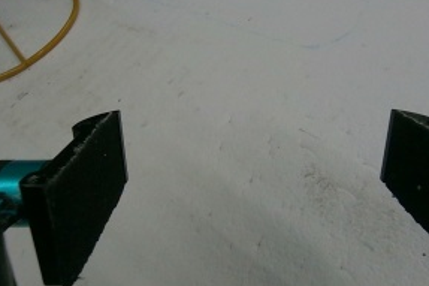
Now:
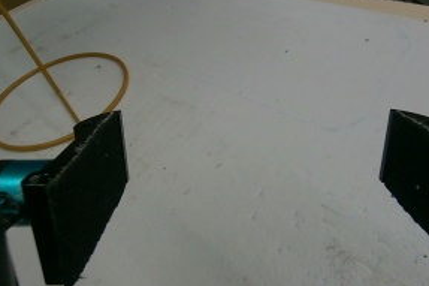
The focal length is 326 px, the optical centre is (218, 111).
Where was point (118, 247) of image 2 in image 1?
hidden
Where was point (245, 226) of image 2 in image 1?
[212, 158]
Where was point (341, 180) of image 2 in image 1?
[322, 101]
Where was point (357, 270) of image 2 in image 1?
[340, 197]
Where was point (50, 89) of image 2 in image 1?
out of view
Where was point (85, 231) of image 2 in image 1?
on the gripper
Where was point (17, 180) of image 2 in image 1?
on the gripper
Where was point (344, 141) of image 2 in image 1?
[326, 59]
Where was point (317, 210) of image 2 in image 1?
[294, 135]
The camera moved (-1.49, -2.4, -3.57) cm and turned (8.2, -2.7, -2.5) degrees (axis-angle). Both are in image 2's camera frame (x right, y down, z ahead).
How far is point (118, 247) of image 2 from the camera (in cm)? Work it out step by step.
Same point in image 1: hidden, so can't triangulate
Estimated depth ≈ 22.0 cm
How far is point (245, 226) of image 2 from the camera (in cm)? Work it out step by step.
Same point in image 1: (212, 158)
Lens distortion: small
With the camera's turn undone = (212, 158) rotated by (-8.2, 2.7, 2.5) degrees = (224, 207)
Shift in x = 224 - 245 = -21 px
Pixels from centre = 224 - 218 = 6 px
Depth = (focal length · move right - pixels from centre · move ahead) / shift = (326 · (-1.49) - 6 · (-3.57)) / (-21) = (-485.74 - (-21.42)) / (-21) = -464.32 / (-21) = 22.1 cm
